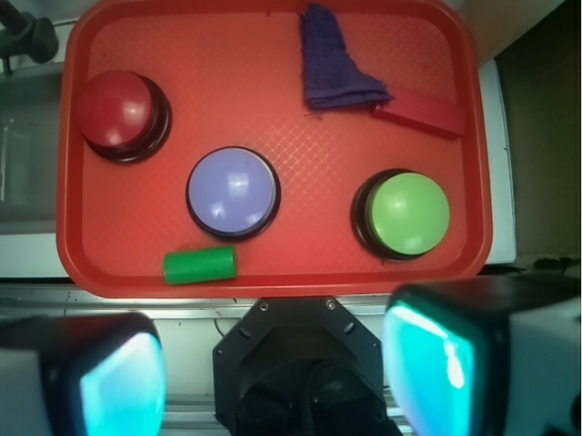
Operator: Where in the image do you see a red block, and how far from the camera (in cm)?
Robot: [419, 113], 27.9 centimeters
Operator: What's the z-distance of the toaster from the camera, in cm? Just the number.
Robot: not in frame
